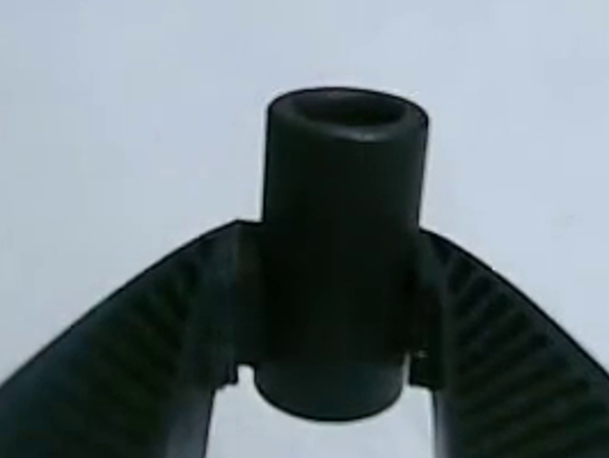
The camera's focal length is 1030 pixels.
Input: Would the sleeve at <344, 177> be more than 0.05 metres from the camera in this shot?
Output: yes
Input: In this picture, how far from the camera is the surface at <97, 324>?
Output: around 11.5 centimetres
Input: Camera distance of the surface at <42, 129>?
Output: around 27.5 centimetres
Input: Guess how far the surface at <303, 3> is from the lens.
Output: around 29.0 centimetres
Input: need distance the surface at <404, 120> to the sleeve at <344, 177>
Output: around 1.1 centimetres
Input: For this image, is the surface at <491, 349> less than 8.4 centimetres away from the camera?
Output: no
